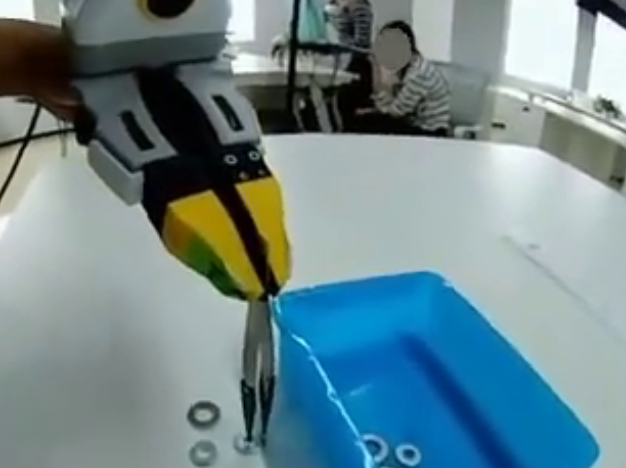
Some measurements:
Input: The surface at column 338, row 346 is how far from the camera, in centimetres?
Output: The depth is 27.7 centimetres.
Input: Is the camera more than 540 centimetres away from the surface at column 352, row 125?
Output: no
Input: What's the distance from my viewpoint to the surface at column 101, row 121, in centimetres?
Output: Maybe 16.7 centimetres.
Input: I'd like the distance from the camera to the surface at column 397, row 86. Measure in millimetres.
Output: Close to 2180 millimetres.
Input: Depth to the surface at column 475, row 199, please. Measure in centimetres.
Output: Maybe 60.6 centimetres.
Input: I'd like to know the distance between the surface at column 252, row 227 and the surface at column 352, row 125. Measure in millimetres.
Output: Somewhere around 2286 millimetres.
